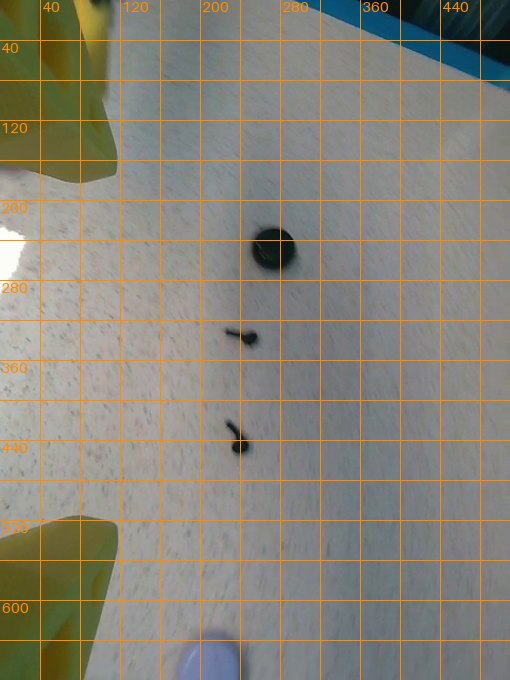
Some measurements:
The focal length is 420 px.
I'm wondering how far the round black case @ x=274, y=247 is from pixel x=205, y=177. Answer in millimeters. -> 116 millimetres.
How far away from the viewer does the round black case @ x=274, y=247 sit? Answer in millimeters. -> 436 millimetres.
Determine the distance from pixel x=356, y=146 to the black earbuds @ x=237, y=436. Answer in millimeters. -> 406 millimetres.
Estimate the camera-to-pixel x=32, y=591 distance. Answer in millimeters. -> 67 millimetres.
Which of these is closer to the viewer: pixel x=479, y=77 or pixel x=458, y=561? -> Pixel x=458, y=561.
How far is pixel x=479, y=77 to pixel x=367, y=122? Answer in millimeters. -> 280 millimetres.
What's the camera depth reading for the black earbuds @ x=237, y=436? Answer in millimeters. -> 376 millimetres.
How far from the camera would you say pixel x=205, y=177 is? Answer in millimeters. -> 464 millimetres.
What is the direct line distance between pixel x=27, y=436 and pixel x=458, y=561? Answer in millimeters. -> 417 millimetres.
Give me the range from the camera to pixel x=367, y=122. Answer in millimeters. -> 558 millimetres.
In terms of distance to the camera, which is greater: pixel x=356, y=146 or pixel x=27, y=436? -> Pixel x=356, y=146.
